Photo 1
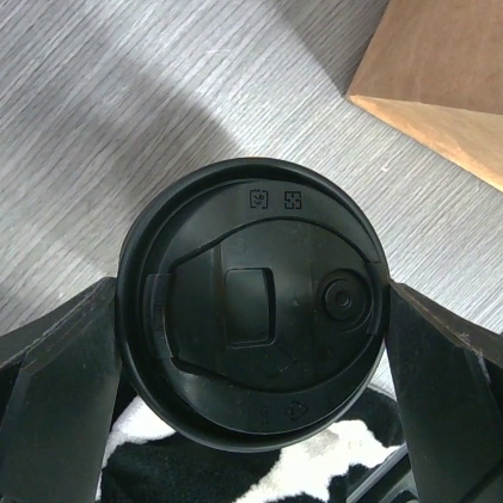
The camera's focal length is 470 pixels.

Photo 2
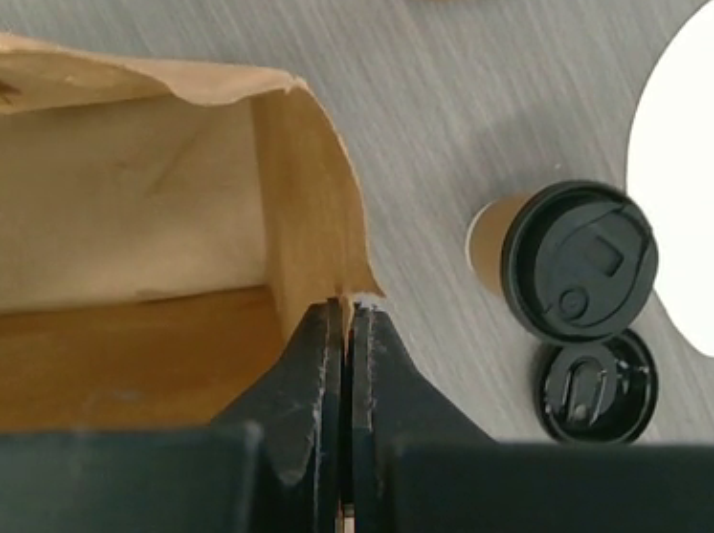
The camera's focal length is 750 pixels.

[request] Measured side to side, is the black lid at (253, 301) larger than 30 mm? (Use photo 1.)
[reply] Yes.
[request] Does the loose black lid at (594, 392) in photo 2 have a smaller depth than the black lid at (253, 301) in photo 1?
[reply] No.
